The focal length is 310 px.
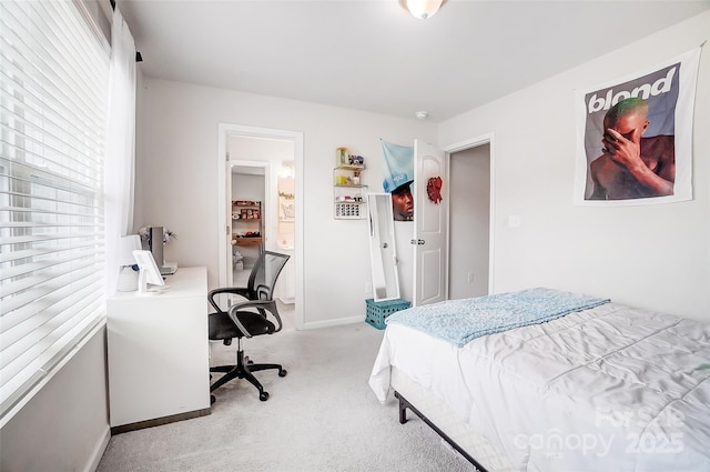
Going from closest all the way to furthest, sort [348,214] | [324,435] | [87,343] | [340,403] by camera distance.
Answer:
1. [87,343]
2. [324,435]
3. [340,403]
4. [348,214]

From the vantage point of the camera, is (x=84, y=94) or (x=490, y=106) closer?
(x=84, y=94)

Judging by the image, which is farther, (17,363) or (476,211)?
(476,211)

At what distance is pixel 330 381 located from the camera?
2.33 metres

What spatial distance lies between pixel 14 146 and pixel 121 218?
2.84ft

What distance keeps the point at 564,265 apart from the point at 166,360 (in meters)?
3.07

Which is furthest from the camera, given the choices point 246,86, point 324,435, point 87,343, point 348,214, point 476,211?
point 476,211

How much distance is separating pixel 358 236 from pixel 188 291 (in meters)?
2.13

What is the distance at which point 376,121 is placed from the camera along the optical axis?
3.77 metres

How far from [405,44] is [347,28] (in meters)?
0.46

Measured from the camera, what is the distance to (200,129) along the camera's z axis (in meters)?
2.98

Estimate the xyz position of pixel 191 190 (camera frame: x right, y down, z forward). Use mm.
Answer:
(-1558, -433, 2969)

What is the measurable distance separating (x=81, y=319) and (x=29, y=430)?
0.63 m

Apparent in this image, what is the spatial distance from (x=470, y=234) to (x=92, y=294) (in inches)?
159

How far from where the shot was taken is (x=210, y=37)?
7.17 ft

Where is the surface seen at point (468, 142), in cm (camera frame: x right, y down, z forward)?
(134, -110, 368)

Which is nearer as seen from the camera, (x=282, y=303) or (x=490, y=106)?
(x=490, y=106)

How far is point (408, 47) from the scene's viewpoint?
7.56ft

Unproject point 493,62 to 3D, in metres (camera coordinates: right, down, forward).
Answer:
(1.13, -1.41, 2.54)

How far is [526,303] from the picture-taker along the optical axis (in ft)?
6.85

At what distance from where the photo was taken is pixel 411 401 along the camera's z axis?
1.71 m

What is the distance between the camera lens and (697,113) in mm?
1946

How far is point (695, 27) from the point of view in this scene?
6.46 ft
